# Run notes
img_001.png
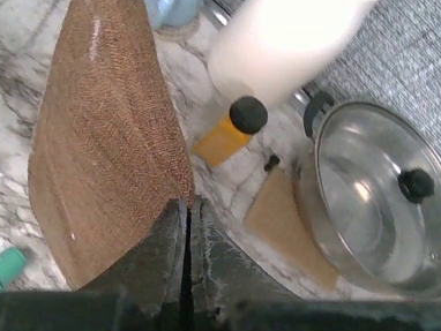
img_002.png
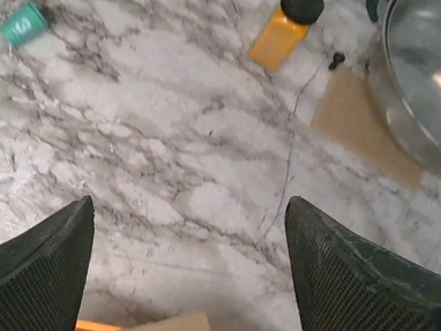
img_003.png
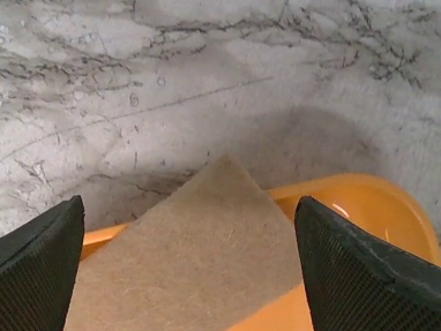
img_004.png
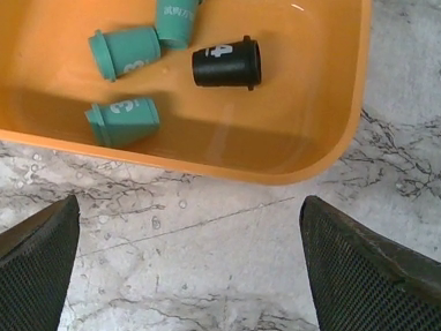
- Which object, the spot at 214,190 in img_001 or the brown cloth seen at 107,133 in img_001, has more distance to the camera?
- I think the spot at 214,190 in img_001.
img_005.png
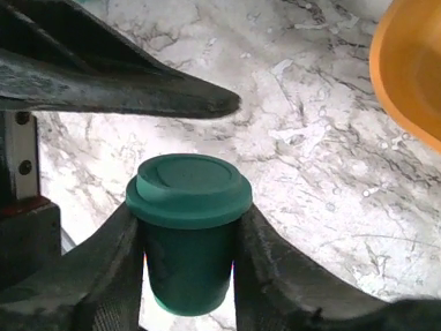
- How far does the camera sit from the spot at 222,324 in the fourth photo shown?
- Estimated at 29.3 cm.
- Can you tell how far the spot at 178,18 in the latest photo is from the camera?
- Roughly 39.6 cm from the viewpoint.
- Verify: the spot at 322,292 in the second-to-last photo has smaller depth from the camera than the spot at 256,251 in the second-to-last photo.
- Yes.
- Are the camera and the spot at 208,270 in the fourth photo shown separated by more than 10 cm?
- Yes.
